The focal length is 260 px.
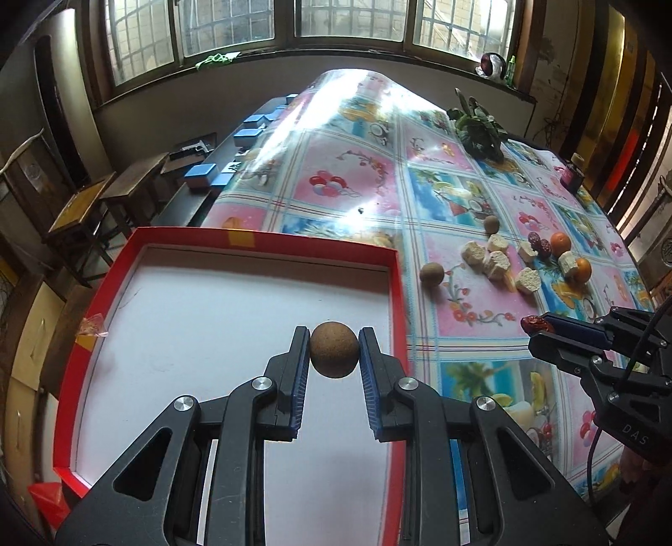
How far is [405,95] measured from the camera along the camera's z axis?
1.516 ft

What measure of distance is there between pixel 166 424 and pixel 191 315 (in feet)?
0.50

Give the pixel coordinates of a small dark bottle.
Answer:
(572,174)

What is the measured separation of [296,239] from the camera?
8.49 inches

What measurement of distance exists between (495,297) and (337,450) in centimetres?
20.1

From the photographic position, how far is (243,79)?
972 mm

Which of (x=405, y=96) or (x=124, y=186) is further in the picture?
(x=124, y=186)

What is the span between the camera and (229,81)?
96.9cm

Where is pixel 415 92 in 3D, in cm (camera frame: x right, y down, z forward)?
(41.0, -90.7, 100.7)

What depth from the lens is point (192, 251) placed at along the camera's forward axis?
0.23 m

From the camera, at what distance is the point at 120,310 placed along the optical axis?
18.5cm

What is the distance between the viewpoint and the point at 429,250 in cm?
25.6

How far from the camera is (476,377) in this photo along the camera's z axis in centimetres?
17.4

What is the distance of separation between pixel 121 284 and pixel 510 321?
382mm

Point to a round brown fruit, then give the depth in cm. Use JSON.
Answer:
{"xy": [334, 350], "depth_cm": 10.7}

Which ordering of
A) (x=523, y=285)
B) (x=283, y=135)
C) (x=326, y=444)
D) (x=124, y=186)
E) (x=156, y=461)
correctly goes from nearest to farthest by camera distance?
(x=156, y=461), (x=326, y=444), (x=523, y=285), (x=283, y=135), (x=124, y=186)

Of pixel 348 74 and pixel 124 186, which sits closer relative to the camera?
pixel 348 74

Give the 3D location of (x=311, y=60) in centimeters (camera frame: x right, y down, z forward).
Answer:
(-10.4, -101.4, 91.5)

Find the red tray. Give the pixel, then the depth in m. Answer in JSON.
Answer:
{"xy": [269, 240], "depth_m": 0.219}

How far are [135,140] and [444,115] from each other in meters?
1.72
